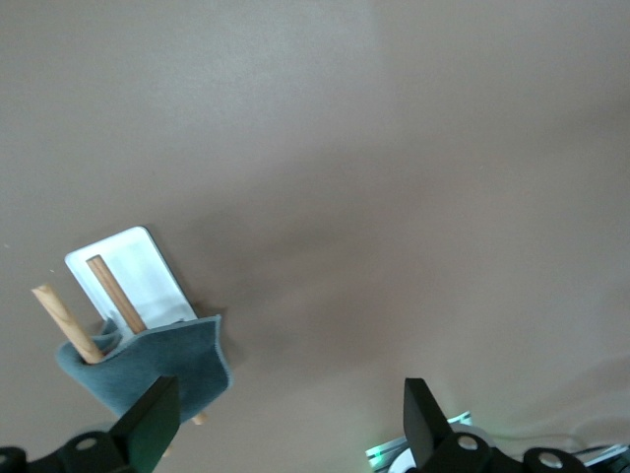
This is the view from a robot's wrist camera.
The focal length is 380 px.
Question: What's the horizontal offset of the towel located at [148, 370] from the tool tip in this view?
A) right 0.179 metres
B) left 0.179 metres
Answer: B

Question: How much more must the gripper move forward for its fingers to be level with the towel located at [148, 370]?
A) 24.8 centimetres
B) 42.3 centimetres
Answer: A

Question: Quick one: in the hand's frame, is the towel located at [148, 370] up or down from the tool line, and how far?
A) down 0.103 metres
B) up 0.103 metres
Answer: A

